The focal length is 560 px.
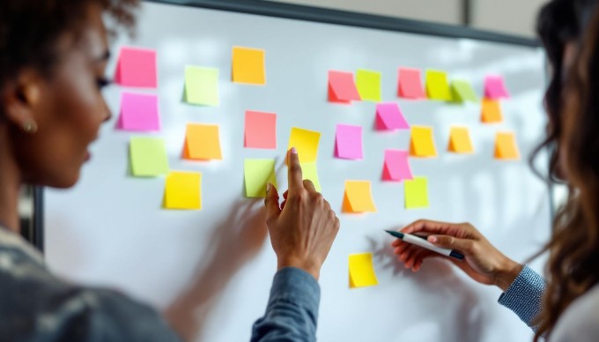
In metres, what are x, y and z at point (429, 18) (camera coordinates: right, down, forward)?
(0.30, -0.35, 1.30)

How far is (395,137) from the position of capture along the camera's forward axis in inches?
43.4

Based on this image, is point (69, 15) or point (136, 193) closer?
point (69, 15)

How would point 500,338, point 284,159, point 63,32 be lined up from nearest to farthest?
point 63,32 < point 284,159 < point 500,338

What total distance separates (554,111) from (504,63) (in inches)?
19.0

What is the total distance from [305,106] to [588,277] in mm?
528

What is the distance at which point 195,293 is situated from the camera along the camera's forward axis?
35.5 inches

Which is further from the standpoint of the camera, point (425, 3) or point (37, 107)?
point (425, 3)

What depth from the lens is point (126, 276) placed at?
2.79ft

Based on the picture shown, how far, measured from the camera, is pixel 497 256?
3.61 ft

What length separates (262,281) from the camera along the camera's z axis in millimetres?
953

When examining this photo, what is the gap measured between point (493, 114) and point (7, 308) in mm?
1038

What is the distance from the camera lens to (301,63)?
3.32 ft

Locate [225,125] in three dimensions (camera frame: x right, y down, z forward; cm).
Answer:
(-12, -8, 94)

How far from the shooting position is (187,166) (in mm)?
905

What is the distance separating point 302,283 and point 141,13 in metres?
0.48

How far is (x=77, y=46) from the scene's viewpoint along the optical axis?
0.60 meters

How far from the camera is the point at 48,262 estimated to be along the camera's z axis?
0.80 metres

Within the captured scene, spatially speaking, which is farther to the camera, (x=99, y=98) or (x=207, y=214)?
(x=207, y=214)

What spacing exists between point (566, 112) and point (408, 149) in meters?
0.41

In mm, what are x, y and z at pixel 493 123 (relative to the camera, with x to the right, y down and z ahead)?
(428, -104, 1234)

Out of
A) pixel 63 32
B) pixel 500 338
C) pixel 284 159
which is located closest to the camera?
pixel 63 32

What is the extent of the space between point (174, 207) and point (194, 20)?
0.31m
